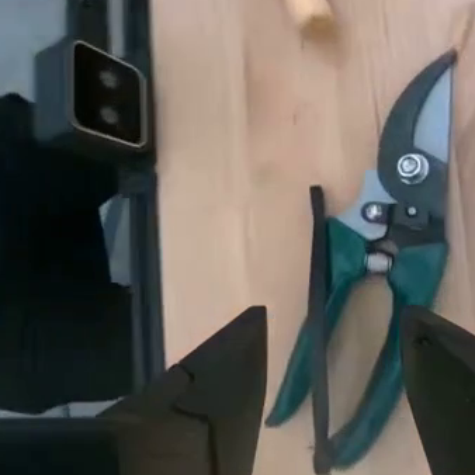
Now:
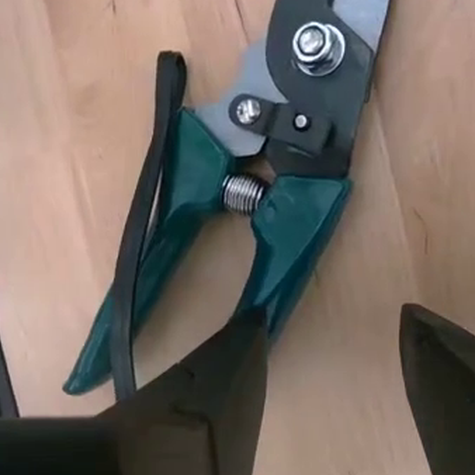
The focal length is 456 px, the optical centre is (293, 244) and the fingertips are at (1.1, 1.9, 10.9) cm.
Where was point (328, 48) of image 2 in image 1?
[419, 168]
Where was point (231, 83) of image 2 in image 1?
[359, 195]
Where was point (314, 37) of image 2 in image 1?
[410, 163]
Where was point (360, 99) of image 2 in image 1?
[442, 192]
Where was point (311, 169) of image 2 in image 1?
[421, 239]
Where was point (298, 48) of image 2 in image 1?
[401, 169]
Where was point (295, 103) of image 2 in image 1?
[403, 202]
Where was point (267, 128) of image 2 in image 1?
[388, 219]
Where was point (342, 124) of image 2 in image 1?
[437, 212]
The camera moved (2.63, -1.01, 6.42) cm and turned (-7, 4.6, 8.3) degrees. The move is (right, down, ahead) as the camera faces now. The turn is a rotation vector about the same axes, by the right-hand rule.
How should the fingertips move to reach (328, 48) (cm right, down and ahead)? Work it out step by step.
In image 1: (419, 168)
Lens distortion: small
With the camera's turn undone = (419, 168) rotated by (7, -4.6, -8.3) degrees = (367, 96)
Disparity in y = 96 − 48 = 48 px
Pixels from centre = 96 − 244 = -148 px
Depth = (focal length × move down − pixels from centre × move ahead) / disparity = (456 × (-1.01) − (-148) × 6.42) / 48 = (-460.56 − (-950.16)) / 48 = 489.6 / 48 = 10.2 cm
Right of the camera = (x − centre x) × depth / focal length = (328 − 293) × 10.2 / 456 = 0.8 cm
Down from the camera = (y − centre y) × depth / focal length = (48 − 244) × 10.2 / 456 = -4.4 cm
From the fingertips = (right, down, depth) − fingertips = (0.8, -4.4, 10.2) − (1.1, 1.9, 10.9) = (-0.3, -6.3, -0.7) cm
Would the fingertips close on that exact spot? no
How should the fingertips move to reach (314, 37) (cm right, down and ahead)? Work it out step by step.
In image 1: (410, 163)
Lens distortion: small
With the camera's turn undone = (410, 163) rotated by (7, -4.6, -8.3) degrees = (358, 92)
Disparity in y = 92 − 37 = 55 px
Pixels from centre = 92 − 244 = -152 px
Depth = (focal length × move down − pixels from centre × move ahead) / disparity = (456 × (-1.01) − (-152) × 6.42) / 55 = (-460.56 − (-975.84)) / 55 = 515.28 / 55 = 9.4 cm
Right of the camera = (x − centre x) × depth / focal length = (314 − 293) × 9.4 / 456 = 0.4 cm
Down from the camera = (y − centre y) × depth / focal length = (37 − 244) × 9.4 / 456 = -4.3 cm
From the fingertips = (right, down, depth) − fingertips = (0.4, -4.3, 9.4) − (1.1, 1.9, 10.9) = (-0.7, -6.2, -1.5) cm
Would the fingertips close on that exact spot? no
